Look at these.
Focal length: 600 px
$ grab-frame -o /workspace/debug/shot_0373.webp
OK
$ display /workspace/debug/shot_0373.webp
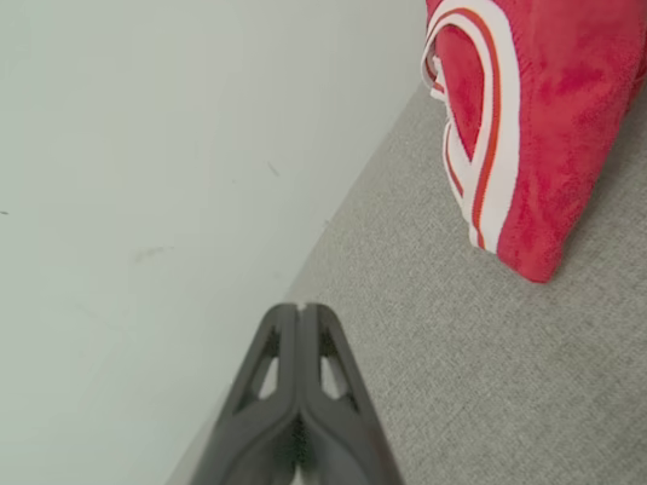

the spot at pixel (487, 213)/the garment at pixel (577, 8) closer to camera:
the garment at pixel (577, 8)
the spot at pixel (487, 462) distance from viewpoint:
20 cm
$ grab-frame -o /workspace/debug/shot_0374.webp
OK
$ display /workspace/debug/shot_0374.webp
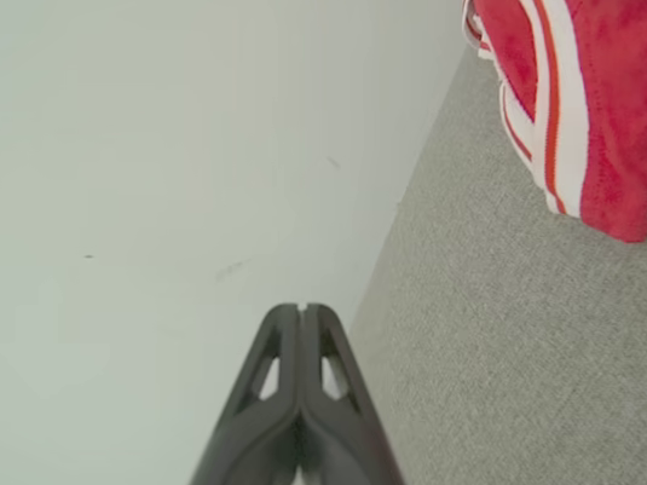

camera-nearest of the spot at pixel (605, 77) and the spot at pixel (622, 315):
the spot at pixel (605, 77)
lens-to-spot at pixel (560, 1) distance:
17 cm
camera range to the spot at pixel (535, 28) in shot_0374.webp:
18 cm
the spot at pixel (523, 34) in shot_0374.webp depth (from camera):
19 cm
